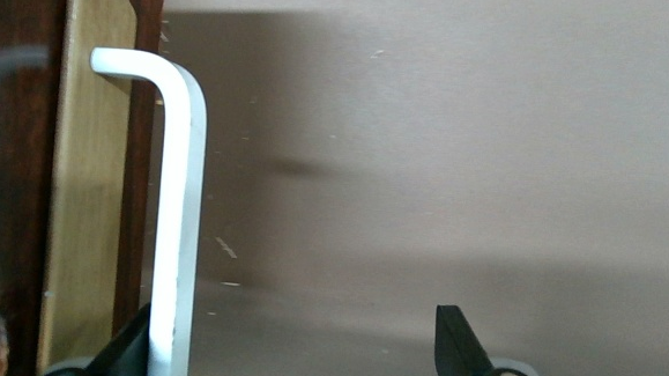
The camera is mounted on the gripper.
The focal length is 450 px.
Is the handle rightward of where the gripper currently is? Write 1 for yes and 0 for no.

0

To aim at the handle, must I shift up or down in what my camera sees?

Nudge it up.

